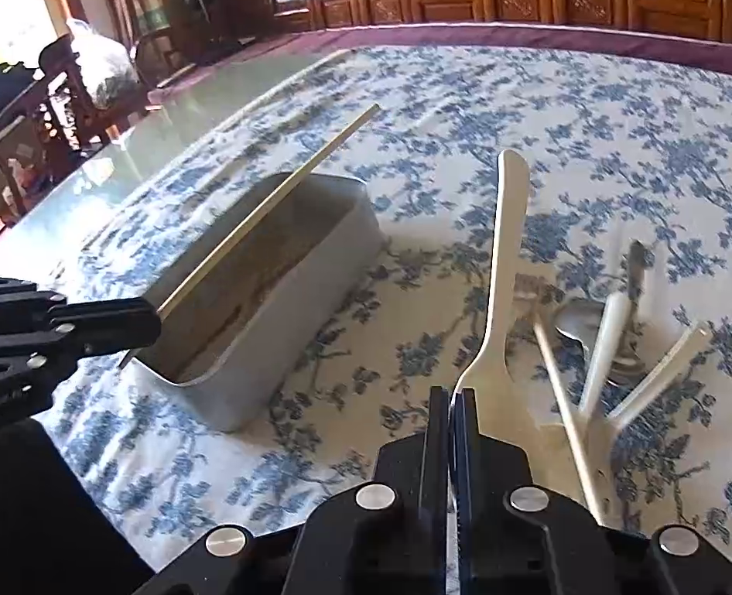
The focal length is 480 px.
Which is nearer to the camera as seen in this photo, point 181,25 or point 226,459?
point 226,459

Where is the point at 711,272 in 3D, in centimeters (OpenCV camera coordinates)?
(24.5, -1.7, 27.5)

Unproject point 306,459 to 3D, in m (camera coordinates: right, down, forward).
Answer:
(-0.037, 0.095, 0.270)

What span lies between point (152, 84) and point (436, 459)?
203.0 centimetres

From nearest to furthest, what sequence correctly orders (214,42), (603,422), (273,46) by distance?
(603,422), (273,46), (214,42)

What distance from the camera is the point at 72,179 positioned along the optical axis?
0.821 metres

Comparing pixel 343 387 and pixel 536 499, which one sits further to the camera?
pixel 343 387

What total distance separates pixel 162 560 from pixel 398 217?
32.7 centimetres

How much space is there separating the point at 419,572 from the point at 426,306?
268 millimetres

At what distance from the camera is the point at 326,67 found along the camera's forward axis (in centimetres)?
80.5

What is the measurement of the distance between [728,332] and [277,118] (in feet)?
2.088

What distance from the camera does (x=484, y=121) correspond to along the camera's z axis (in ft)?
1.667

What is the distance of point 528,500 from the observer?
0.246 feet

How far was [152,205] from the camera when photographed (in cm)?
58.2

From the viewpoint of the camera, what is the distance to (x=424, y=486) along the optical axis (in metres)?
0.087

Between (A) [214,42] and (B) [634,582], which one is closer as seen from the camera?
(B) [634,582]

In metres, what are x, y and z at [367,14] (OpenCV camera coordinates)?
(-0.031, -1.005, 1.493)

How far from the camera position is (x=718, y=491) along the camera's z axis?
0.591 feet

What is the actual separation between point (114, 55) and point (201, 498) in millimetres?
2096

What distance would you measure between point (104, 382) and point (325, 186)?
25.8 cm

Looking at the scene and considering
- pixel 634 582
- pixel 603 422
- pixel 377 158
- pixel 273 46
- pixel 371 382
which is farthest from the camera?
pixel 273 46

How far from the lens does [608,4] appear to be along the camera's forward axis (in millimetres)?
999

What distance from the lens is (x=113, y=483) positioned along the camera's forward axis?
0.291 meters
